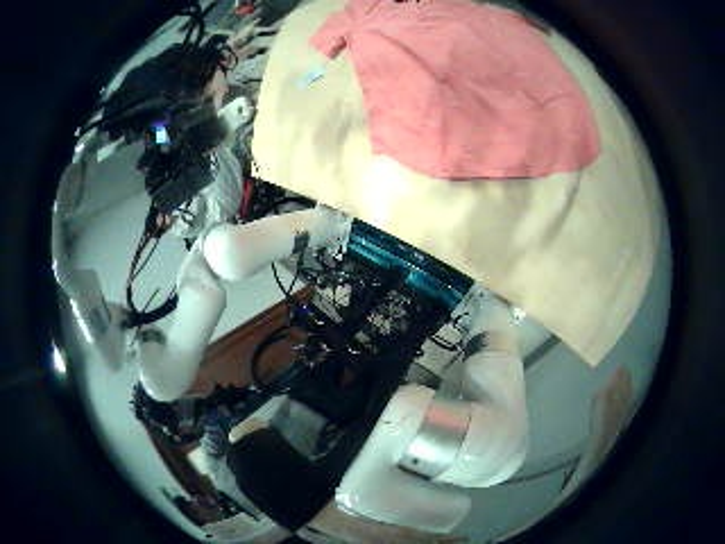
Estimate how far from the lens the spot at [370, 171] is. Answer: About 30.9cm.
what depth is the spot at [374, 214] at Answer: About 34.2cm.
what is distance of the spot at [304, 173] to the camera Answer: About 40.9cm.
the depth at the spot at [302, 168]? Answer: About 40.7cm.
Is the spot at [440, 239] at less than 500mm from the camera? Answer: Yes.
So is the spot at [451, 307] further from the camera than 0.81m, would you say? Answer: No.
